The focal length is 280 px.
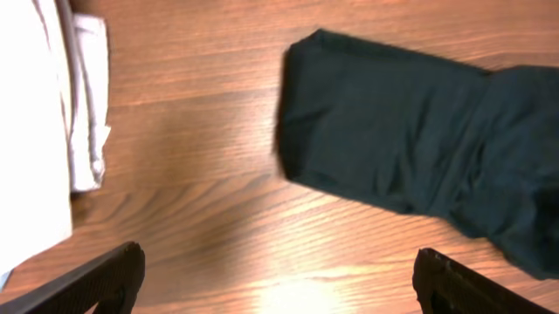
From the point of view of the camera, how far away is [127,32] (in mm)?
285

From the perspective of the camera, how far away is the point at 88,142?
26.0 centimetres

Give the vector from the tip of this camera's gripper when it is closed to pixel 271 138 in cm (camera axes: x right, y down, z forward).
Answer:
(-0.9, -5.5, 21.4)

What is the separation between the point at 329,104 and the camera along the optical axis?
11.57 inches

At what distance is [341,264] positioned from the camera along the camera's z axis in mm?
328

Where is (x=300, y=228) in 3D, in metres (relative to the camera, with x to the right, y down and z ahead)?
(0.023, 0.080, 0.319)

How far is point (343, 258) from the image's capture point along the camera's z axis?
0.33 m

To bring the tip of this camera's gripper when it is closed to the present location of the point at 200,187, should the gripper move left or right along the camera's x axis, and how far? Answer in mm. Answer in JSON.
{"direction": "left", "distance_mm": 84}

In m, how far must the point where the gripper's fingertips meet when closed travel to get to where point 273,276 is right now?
0.24

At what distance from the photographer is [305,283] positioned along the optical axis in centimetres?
32.3

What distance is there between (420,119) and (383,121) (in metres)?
0.04

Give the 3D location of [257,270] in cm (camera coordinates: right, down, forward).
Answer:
(-2.6, 12.6, 31.5)

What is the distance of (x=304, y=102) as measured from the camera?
0.29m

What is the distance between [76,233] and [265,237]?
0.639 feet

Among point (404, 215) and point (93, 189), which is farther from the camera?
point (404, 215)

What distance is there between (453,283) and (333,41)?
278 mm

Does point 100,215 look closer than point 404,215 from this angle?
Yes

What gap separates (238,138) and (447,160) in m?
0.24

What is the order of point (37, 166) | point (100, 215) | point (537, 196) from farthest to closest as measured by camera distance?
point (537, 196), point (100, 215), point (37, 166)

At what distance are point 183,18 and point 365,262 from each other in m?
0.34

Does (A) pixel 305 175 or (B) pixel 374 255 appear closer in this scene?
(A) pixel 305 175

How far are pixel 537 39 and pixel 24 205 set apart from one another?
56.2cm

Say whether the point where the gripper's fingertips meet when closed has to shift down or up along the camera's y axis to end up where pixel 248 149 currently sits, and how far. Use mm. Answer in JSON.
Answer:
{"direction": "up", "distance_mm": 43}

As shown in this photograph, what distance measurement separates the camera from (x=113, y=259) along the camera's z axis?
0.08m

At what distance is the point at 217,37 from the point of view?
0.972 feet

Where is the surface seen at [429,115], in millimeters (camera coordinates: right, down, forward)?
(169, -48, 320)

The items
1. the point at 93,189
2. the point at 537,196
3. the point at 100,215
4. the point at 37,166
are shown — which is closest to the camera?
the point at 37,166
